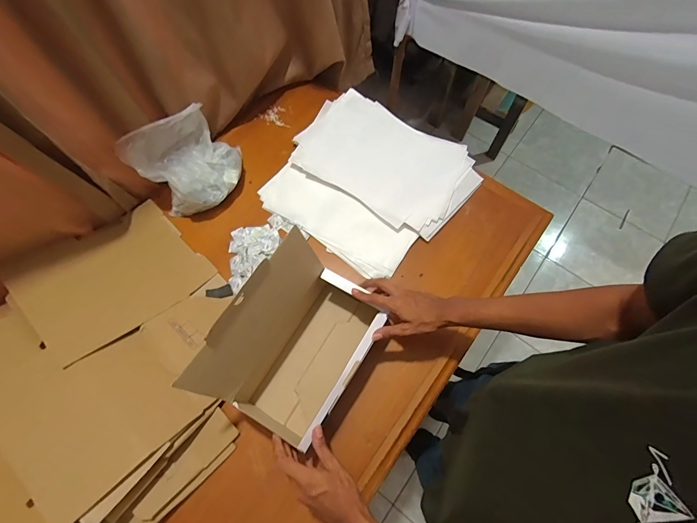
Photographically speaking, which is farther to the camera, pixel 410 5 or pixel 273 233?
pixel 410 5

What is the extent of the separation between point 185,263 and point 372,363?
0.462 metres

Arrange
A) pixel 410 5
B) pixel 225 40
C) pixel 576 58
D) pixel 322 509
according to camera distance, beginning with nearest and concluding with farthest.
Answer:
pixel 322 509
pixel 225 40
pixel 576 58
pixel 410 5

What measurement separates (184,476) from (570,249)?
1740 mm

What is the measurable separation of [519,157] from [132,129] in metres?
1.841

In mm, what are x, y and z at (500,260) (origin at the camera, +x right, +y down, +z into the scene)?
(334, -3, 758)

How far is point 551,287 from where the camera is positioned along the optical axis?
1.559 meters

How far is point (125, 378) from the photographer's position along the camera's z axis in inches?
24.32

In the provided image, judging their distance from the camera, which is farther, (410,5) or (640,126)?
(410,5)

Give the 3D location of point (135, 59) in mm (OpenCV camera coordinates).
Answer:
(-381, -362, 615)

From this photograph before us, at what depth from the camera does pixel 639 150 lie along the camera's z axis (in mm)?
887

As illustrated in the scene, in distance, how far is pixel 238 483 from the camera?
615 mm

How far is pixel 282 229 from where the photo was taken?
0.791m

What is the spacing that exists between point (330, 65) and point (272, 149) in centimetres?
26.3

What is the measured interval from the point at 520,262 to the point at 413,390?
0.364m

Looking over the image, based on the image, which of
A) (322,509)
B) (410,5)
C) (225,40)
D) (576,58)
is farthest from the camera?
(410,5)

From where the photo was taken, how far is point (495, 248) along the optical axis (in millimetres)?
768

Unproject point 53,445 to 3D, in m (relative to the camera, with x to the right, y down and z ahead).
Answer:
(-0.457, 0.285, 0.533)

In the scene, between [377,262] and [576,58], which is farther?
[576,58]

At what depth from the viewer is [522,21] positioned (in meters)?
0.858

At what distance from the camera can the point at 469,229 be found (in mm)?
785

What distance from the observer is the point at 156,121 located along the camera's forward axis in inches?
26.63

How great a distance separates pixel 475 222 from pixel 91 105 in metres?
0.802
